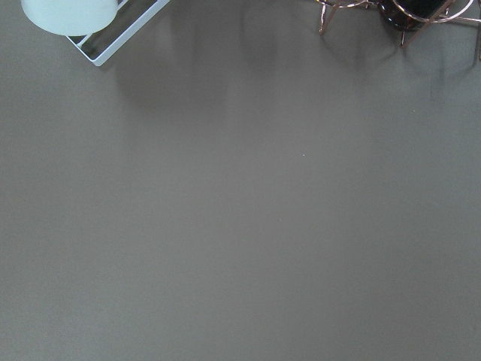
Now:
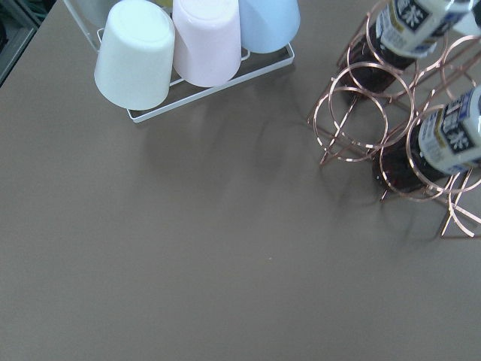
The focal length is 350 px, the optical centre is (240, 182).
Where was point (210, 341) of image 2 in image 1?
[274, 264]
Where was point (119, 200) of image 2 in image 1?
[118, 156]
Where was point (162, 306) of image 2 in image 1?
[209, 248]
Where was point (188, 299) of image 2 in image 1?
[233, 231]
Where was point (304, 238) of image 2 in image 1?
[332, 120]
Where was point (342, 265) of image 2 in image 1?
[383, 132]
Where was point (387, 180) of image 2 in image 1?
[403, 15]
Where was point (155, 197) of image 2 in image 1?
[155, 138]
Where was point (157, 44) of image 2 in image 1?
out of view
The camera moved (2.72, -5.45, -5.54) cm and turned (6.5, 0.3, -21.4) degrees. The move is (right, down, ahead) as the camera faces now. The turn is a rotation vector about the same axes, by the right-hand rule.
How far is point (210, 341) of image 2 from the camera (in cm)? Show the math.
Match in image 1: (274, 264)
Lens distortion: small
Without the rotation = (274, 264) rotated by (-6.5, -0.3, 21.4) degrees = (232, 313)
Shift in y = 313 - 341 = -28 px
Pixels from centre = 313 - 182 = 131 px
Depth = (focal length * move down - pixels from centre * move ahead) / shift = (350 * (-5.45) - 131 * (-5.54)) / (-28) = (-1907.5 - (-725.74)) / (-28) = -1181.76 / (-28) = 42.2 cm
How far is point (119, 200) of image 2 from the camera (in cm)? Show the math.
Match in image 1: (118, 156)
Lens distortion: small
Without the rotation = (118, 156) rotated by (-6.5, -0.3, 21.4) degrees = (128, 152)
Shift in y = 152 - 200 = -48 px
Pixels from centre = 152 - 182 = -30 px
Depth = (focal length * move down - pixels from centre * move ahead) / shift = (350 * (-5.45) - (-30) * (-5.54)) / (-48) = (-1907.5 - 166.2) / (-48) = -2073.7 / (-48) = 43.2 cm
